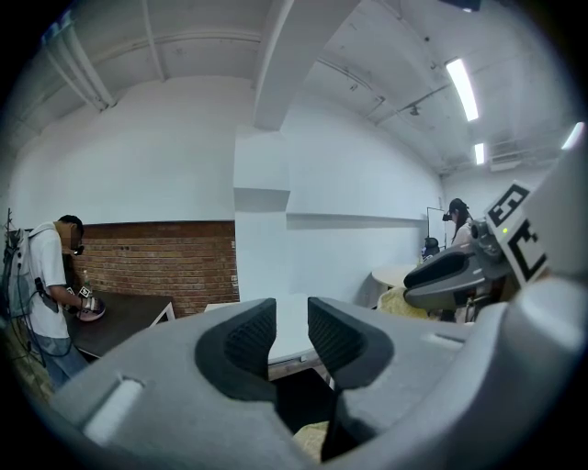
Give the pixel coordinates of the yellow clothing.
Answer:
(312, 443)

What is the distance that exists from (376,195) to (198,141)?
2.14 metres

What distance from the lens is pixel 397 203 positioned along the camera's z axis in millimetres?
1967

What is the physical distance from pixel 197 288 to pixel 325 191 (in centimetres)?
157.5

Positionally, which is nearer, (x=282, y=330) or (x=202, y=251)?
(x=282, y=330)

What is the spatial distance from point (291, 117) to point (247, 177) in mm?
977

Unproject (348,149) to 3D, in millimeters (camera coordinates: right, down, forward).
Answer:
(675, -1062, 1533)

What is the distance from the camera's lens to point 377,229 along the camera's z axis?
6.040 feet

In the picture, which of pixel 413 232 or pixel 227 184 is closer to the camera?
pixel 227 184

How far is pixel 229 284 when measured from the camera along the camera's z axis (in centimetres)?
117.0

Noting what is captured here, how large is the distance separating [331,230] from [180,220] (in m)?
1.46

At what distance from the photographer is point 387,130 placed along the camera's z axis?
192.9cm

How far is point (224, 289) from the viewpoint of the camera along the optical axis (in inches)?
45.41

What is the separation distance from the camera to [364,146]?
5.422 ft

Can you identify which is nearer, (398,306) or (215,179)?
(398,306)

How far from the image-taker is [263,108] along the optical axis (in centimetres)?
73.1

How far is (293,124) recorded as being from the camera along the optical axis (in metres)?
1.24

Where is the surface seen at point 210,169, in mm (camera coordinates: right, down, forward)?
(-712, -538, 1005)
